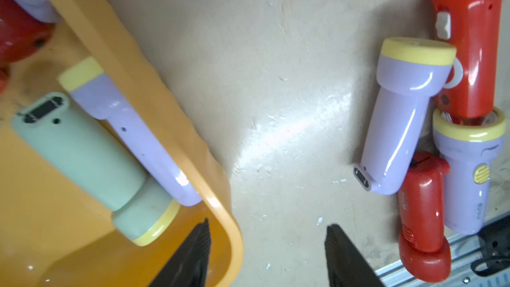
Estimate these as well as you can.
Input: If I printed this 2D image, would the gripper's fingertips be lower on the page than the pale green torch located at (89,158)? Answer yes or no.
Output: Yes.
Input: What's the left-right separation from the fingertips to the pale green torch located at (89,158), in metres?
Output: Roughly 0.118 m to the left for the pale green torch located at (89,158).
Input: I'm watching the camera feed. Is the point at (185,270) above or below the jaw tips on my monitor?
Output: The point at (185,270) appears below the jaw tips in the picture.
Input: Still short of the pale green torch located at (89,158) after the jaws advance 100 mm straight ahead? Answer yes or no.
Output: No
